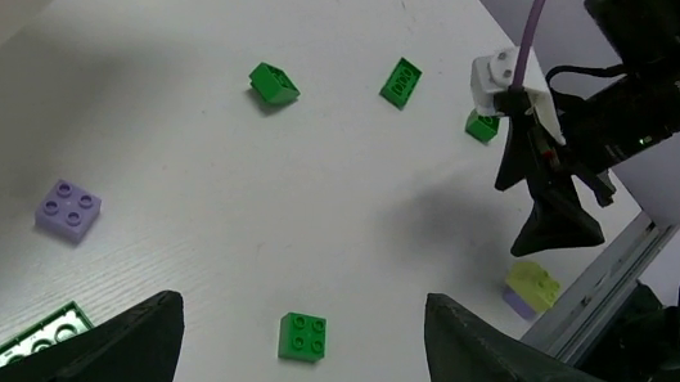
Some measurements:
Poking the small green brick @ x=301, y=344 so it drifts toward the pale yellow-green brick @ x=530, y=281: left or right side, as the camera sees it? Left
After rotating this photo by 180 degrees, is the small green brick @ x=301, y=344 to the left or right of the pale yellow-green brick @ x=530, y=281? Right
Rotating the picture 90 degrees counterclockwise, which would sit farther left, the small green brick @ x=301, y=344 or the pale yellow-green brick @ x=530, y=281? The pale yellow-green brick
